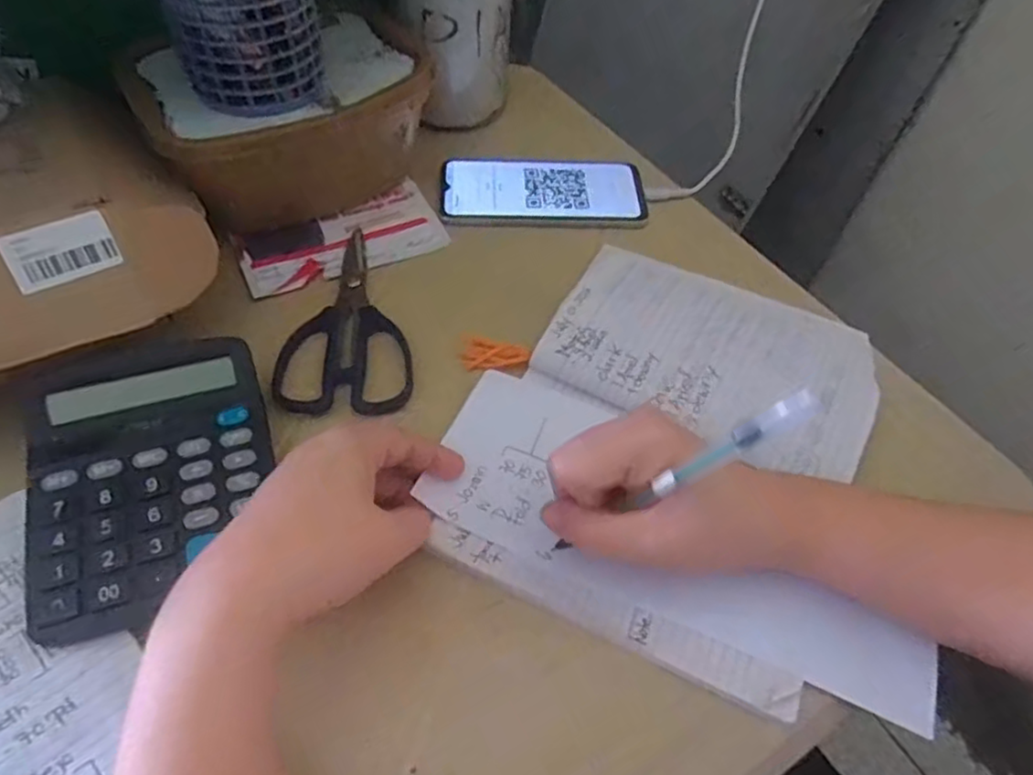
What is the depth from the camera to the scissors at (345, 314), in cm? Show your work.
Opposite edges: (358, 228), (359, 414)
Real size across the line of sight ~ 12.3 cm
Size in the image = sqrt((359 - 358)**2 + (414 - 228)**2) = 186 px
Focal length ~ 670 px
Depth = focal length * real size / size in the image = 670 * 12.3 / 186 = 44.3 cm
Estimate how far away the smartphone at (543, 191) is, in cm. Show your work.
Opposite edges: (439, 190), (644, 194)
Real size across the line of sight ~ 16.2 cm
Size in the image = sqrt((644 - 439)**2 + (194 - 190)**2) = 205 px
Depth = focal length * real size / size in the image = 670 * 16.2 / 205 = 52.9 cm
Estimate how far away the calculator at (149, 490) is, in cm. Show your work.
Opposite edges: (141, 347), (141, 628)
Real size across the line of sight ~ 14.6 cm
Size in the image = 628 - 347 = 281 px
Depth = focal length * real size / size in the image = 670 * 14.6 / 281 = 34.8 cm
